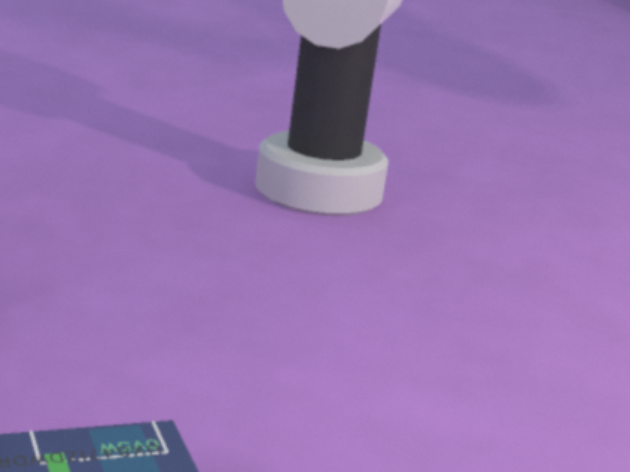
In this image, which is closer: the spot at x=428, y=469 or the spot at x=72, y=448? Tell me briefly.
The spot at x=72, y=448, by the look of it.
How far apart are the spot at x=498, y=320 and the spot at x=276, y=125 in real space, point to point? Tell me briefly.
Somewhere around 364 mm.
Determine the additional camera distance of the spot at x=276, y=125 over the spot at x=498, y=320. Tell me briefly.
Around 306 mm, I think.
